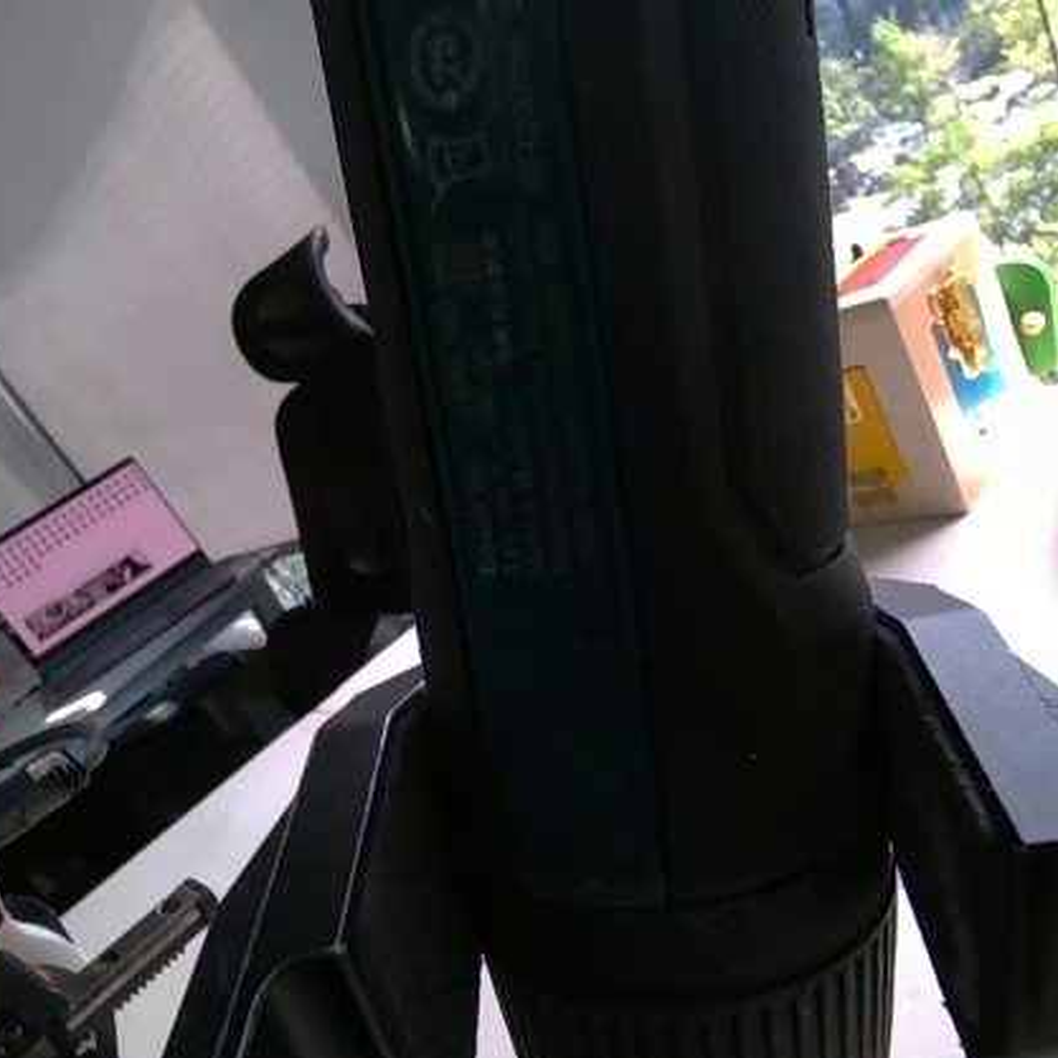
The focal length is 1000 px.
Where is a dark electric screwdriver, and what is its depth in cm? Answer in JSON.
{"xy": [587, 178], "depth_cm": 6.2}
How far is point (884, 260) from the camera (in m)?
0.58
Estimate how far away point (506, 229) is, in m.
0.06
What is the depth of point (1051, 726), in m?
0.07
